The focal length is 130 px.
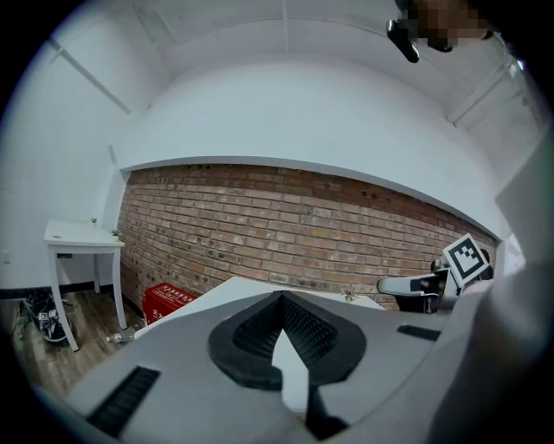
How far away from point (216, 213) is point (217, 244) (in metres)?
0.196

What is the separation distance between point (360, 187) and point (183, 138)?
4.231 feet

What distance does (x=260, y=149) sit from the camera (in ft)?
2.173

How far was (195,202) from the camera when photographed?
80.5cm

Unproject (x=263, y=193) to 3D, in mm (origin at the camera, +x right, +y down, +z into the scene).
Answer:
(-91, -178, 773)

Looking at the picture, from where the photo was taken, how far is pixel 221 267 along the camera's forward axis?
72.9 centimetres

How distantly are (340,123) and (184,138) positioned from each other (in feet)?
3.527

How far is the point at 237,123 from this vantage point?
70.6cm

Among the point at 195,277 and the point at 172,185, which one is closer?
the point at 195,277

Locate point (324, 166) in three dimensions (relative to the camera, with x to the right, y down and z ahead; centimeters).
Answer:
(24.1, -30.3, 63.8)

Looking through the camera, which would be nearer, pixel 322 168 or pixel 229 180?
pixel 322 168

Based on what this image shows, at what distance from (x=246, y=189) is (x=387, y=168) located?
0.857m

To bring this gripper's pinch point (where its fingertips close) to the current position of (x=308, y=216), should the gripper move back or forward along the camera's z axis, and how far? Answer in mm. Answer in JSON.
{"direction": "forward", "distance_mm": 624}

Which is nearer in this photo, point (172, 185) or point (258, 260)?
point (258, 260)

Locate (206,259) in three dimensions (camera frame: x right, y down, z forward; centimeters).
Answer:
(-45.2, 22.9, 74.3)

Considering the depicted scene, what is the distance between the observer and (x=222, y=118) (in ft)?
2.386

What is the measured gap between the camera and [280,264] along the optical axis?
709mm

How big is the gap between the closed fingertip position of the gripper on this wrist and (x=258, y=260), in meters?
0.643

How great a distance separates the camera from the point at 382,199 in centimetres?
71.0

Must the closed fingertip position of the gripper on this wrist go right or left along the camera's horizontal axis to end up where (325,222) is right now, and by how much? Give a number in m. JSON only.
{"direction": "right", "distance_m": 0.257}

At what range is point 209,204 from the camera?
0.793m

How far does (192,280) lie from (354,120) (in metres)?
1.490

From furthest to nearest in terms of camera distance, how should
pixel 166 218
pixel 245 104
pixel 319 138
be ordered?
pixel 166 218 → pixel 245 104 → pixel 319 138

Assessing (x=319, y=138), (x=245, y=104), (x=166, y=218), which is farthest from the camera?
(x=166, y=218)

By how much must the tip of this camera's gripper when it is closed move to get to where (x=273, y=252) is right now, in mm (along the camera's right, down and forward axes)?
(-34, 113, 610)

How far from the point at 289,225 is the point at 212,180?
60.5 cm

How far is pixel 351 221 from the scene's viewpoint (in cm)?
71.0
